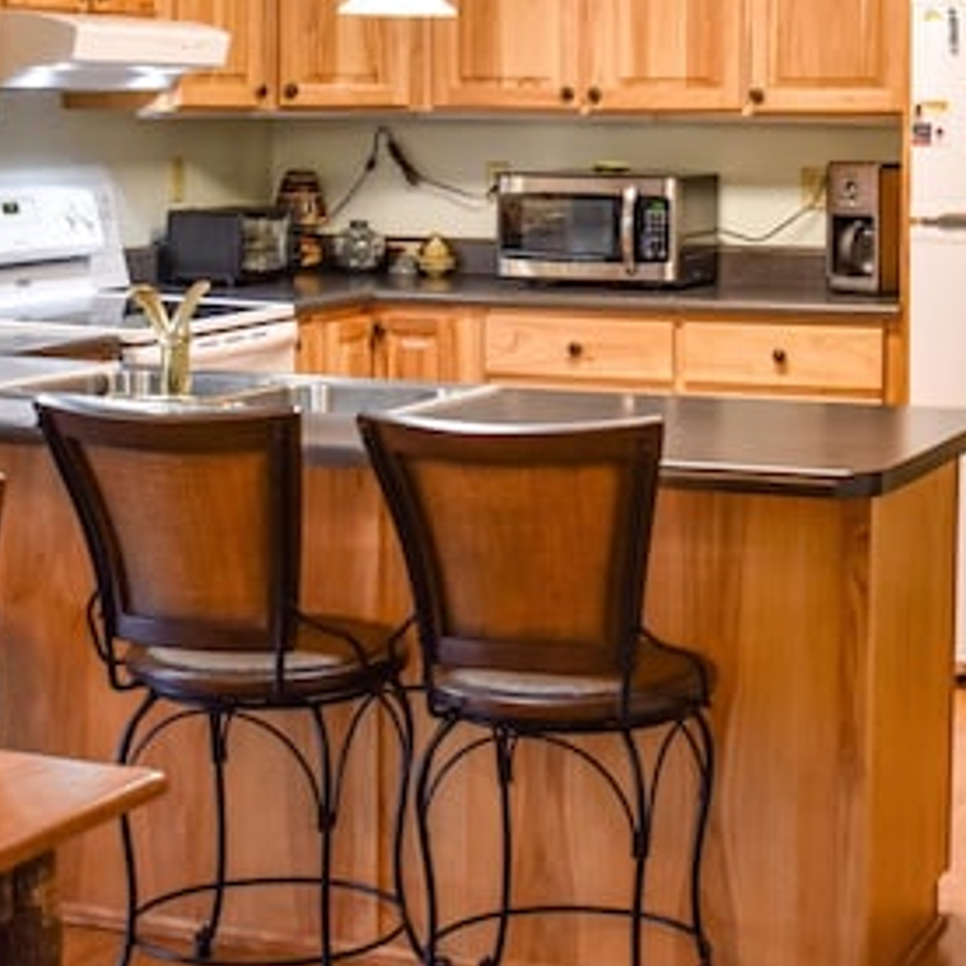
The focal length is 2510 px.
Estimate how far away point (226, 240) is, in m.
6.55
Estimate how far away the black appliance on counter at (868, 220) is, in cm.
624.2
